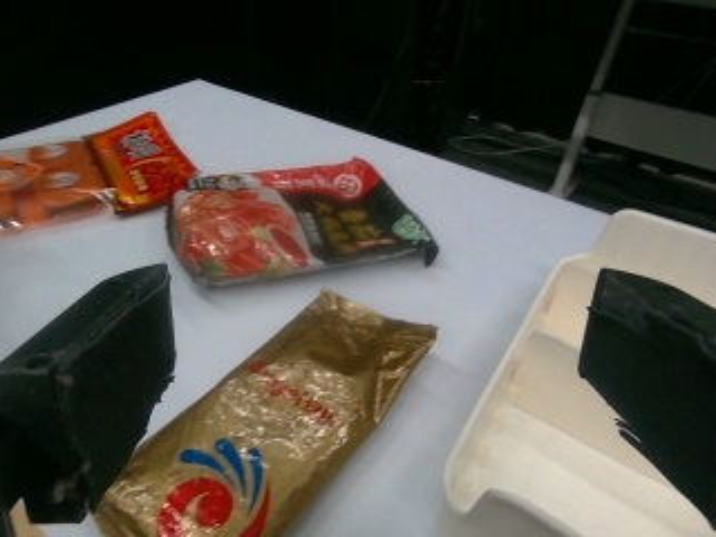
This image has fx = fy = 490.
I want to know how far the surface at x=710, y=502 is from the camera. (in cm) 7.0 centimetres
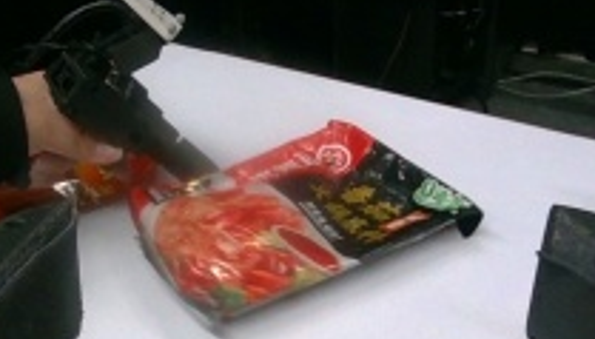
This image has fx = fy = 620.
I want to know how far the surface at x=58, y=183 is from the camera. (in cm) 47.8 centimetres
